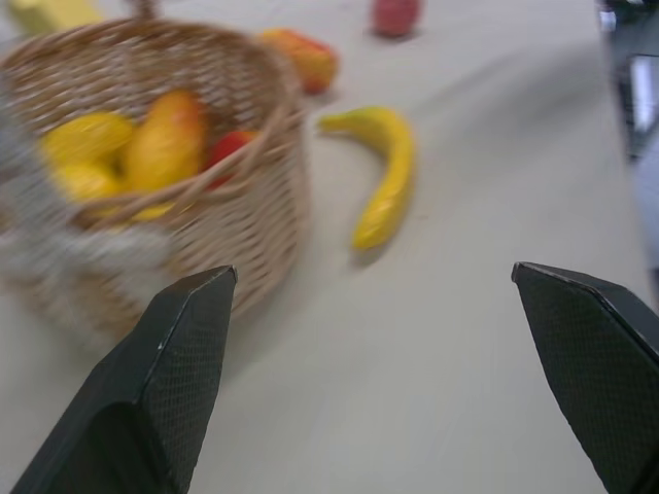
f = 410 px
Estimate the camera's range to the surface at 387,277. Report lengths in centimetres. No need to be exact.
I'd estimate 27 centimeters.
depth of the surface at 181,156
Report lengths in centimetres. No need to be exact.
The camera is 26 centimeters from the surface at 181,156.
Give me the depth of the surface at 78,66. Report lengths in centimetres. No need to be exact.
Roughly 27 centimeters.
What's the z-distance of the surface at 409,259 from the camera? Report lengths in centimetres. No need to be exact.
It's about 28 centimeters away.
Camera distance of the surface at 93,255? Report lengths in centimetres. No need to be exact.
Looks like 14 centimeters.
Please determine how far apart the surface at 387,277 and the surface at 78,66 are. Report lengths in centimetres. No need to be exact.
Just about 25 centimeters.
